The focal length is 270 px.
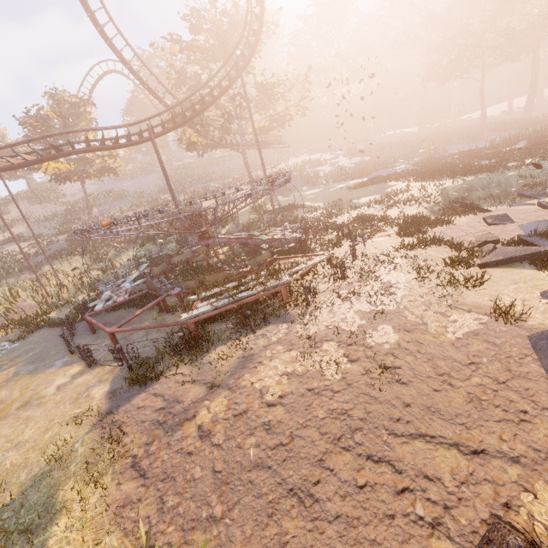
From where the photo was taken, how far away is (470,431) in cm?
441

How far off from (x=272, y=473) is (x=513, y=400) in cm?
428

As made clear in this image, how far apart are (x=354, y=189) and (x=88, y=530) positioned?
27.5 m

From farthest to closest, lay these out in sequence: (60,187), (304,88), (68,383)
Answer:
(60,187)
(304,88)
(68,383)

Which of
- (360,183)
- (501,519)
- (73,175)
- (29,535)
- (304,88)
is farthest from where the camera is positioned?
(73,175)

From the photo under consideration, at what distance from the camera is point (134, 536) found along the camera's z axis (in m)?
4.08

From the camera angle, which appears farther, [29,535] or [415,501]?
[29,535]

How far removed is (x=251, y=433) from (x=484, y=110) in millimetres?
65209

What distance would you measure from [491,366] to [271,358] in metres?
4.62

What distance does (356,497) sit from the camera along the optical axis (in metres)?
3.95

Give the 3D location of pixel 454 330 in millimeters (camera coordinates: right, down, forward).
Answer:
(4309, 1341, 6551)

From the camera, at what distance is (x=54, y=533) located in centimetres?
434

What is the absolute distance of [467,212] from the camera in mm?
14609

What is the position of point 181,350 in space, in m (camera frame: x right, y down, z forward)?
(-2.78, 2.29, 8.19)

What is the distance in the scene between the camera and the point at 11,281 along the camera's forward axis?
76.2ft

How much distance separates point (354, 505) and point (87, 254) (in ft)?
105

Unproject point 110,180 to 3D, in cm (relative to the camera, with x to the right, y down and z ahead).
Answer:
(-3728, -2143, 6262)

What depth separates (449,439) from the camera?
14.3ft

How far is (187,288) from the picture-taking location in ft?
36.5

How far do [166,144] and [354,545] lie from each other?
75803mm

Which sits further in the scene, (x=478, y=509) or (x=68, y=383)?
(x=68, y=383)

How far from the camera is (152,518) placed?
4.23m

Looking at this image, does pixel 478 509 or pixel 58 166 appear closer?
pixel 478 509
